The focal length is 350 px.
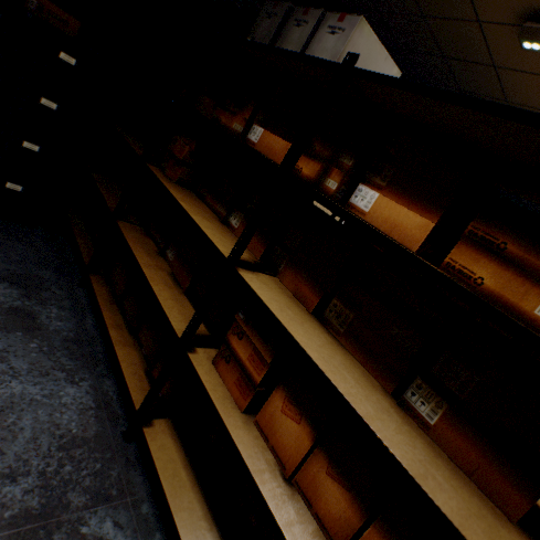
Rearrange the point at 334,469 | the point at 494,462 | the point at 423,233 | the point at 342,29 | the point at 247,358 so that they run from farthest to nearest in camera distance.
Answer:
the point at 342,29 → the point at 247,358 → the point at 423,233 → the point at 334,469 → the point at 494,462

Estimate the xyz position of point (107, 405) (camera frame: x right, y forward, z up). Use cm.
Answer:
(-76, 177, -64)

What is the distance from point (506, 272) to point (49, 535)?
1628 millimetres

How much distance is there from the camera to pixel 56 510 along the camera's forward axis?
4.24 feet

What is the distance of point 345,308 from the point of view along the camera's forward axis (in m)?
1.31

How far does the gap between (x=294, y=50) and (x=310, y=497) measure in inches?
73.4

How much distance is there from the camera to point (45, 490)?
1330 millimetres

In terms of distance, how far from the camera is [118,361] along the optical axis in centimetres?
189

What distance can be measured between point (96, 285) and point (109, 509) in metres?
1.38

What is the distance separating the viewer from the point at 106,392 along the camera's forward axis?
183cm

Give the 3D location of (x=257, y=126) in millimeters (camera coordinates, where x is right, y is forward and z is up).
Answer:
(-56, 1938, 788)

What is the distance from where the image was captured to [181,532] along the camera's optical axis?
1.31 meters

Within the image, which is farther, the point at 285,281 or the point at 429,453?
the point at 285,281

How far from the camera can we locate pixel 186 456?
1592mm

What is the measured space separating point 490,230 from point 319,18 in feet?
4.27

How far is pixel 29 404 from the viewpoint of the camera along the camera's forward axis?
1.58 metres

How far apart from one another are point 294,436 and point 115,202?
6.94 ft

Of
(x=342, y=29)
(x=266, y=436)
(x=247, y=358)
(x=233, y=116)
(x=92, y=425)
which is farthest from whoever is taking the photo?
(x=233, y=116)

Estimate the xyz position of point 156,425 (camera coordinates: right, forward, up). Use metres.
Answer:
(-0.50, 1.66, -0.70)

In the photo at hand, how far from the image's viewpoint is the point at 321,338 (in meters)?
1.23

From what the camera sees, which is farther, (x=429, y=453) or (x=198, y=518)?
(x=198, y=518)

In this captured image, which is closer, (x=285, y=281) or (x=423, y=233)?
(x=423, y=233)

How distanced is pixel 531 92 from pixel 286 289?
9.30ft
